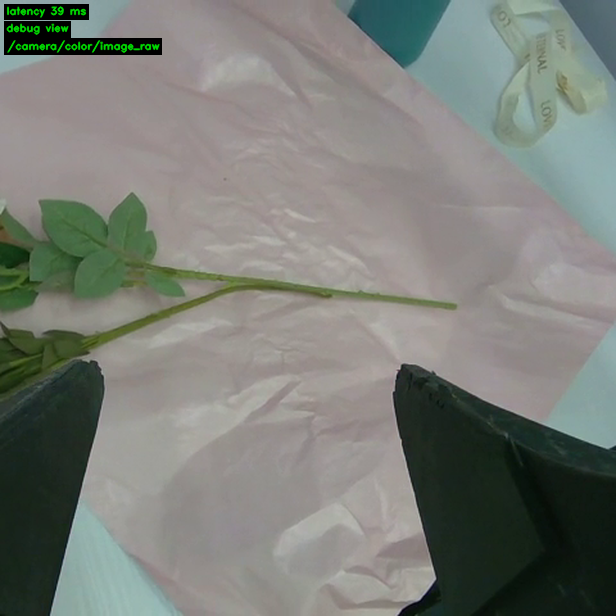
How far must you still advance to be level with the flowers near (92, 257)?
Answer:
Approximately 18.0 cm.
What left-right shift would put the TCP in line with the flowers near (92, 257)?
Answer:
Best guess: 11.4 cm to the left.
